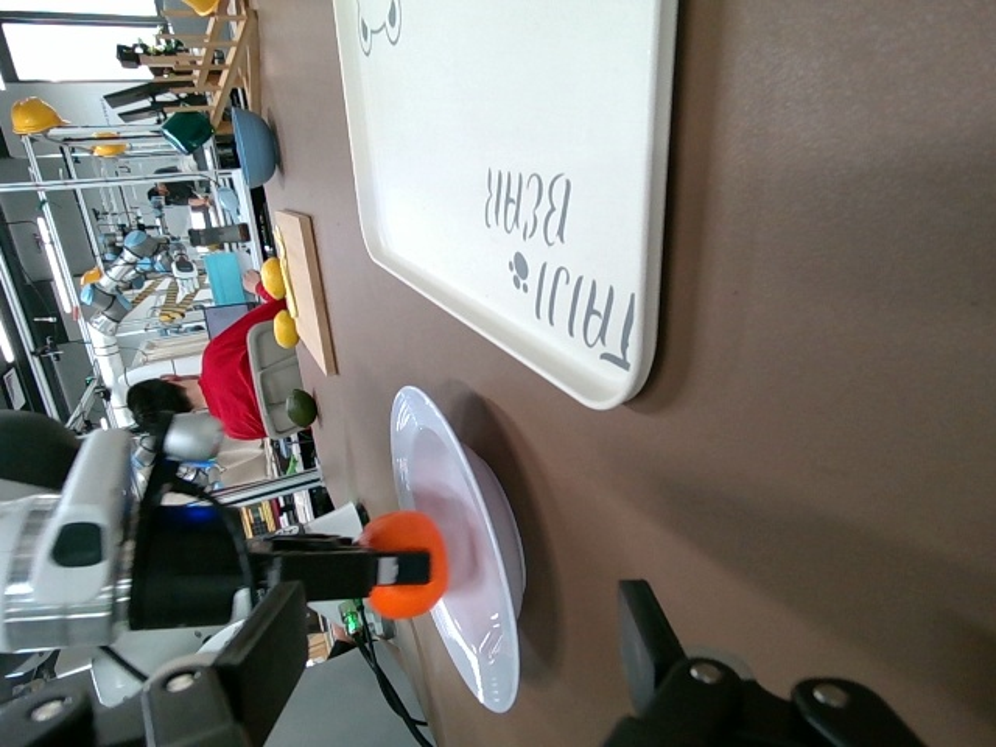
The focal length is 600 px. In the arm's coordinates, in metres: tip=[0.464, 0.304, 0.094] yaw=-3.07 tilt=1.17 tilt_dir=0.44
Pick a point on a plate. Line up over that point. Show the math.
Plate: pixel (444, 481)
Spot straight below the gripper: (724, 502)
Gap right in the image ≈ -0.231 m
Gap up in the image ≈ -0.135 m (measured in the arm's xy plane; from this camera angle, the point appears above the landing spot)
Image right, in the arm's axes = (cos(yaw), sin(yaw)) = (cos(-3.07), sin(-3.07)) = (-0.997, -0.072)
Image up, in the arm's axes = (-sin(yaw), cos(yaw)) = (0.072, -0.997)
Move = gap right × image right + gap up × image up = -0.231 × (-0.997, -0.072) + (-0.135) × (0.072, -0.997) = (0.221, 0.151) m
Goal = tip + move = (0.464, 0.304) + (0.221, 0.151) = (0.685, 0.455) m
Distance to move = √(0.221² + 0.151²) = 0.268 m
Already lined up (within 0.02 m)? 0.268 ≥ 0.02, so no
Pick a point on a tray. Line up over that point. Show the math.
Tray: pixel (509, 123)
Spot straight below the gripper: (724, 502)
Gap right in the image ≈ -0.151 m
Gap up in the image ≈ 0.109 m
Image right, in the arm's axes = (cos(yaw), sin(yaw)) = (cos(-3.07), sin(-3.07)) = (-0.997, -0.072)
Image up, in the arm's axes = (-sin(yaw), cos(yaw)) = (0.072, -0.997)
Move = gap right × image right + gap up × image up = -0.151 × (-0.997, -0.072) + 0.109 × (0.072, -0.997) = (0.158, -0.098) m
Goal = tip + move = (0.464, 0.304) + (0.158, -0.098) = (0.622, 0.206) m
Distance to move = √(0.158² + (-0.098)²) = 0.186 m
Already lined up (within 0.02 m)? 0.186 ≥ 0.02, so no
